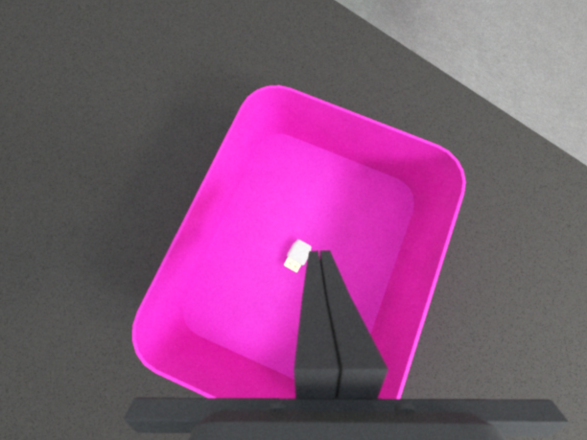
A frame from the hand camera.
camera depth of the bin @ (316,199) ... 24.4cm
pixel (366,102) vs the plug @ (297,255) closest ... The plug @ (297,255)
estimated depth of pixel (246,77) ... 27.0cm
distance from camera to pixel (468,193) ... 25.2cm
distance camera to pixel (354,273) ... 23.3cm
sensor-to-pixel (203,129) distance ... 25.8cm
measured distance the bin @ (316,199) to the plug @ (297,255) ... 6.2cm
